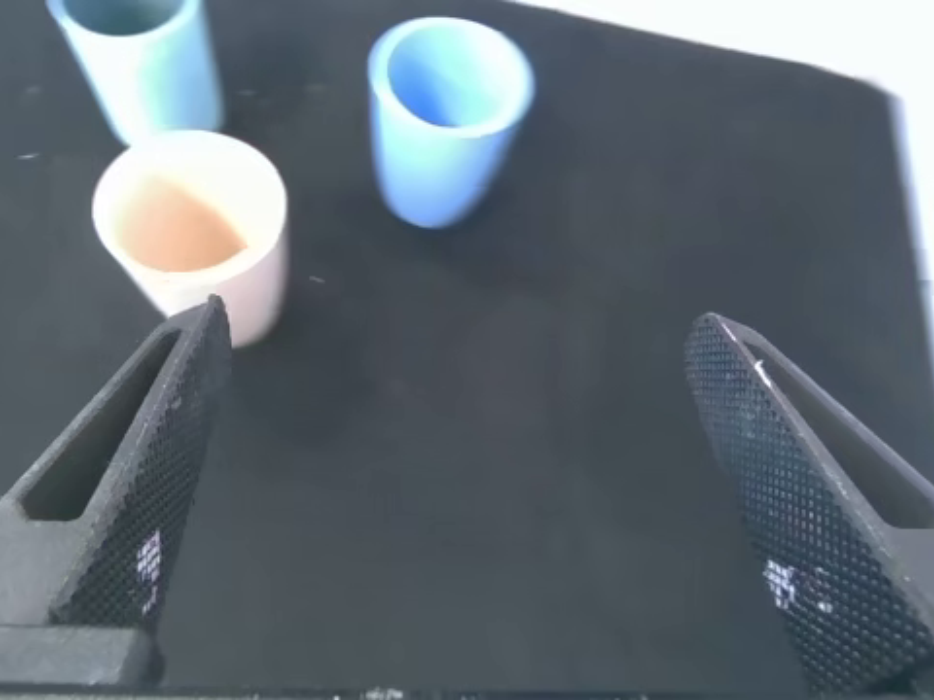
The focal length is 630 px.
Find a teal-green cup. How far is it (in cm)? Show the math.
Location: (143, 55)
Opposite edges: (83, 73), (212, 52)
Apparent size = √((212 − 83)² + (73 − 52)²) = 131 px
True size ≈ 6.9 cm
Distance from the camera = focal length × true size ÷ apparent size = 630 × 6.9 ÷ 131 = 33.2 cm
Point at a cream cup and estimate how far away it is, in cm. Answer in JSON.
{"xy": [191, 230], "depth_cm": 33.0}
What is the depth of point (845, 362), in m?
0.402
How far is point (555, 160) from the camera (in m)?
0.439
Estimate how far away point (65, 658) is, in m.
0.063
